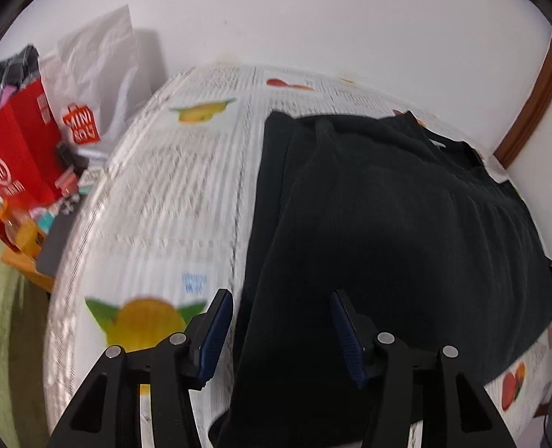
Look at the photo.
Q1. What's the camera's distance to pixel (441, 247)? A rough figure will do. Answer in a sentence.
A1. I'd say 16cm.

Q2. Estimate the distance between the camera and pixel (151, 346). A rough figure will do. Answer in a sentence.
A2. I'd estimate 11cm.

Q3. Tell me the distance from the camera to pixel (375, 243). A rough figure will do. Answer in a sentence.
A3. I'd estimate 15cm.

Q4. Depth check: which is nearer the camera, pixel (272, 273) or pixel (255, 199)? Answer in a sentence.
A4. Pixel (272, 273) is nearer the lens.

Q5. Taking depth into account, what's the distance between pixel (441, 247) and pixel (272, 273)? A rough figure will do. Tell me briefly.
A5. Best guess: 15cm.

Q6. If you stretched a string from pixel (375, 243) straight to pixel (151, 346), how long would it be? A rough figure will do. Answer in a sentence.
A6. My estimate is 16cm.

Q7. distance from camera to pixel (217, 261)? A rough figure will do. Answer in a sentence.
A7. That's 15cm.

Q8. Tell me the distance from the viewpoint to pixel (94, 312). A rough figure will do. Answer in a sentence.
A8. It's about 11cm away.

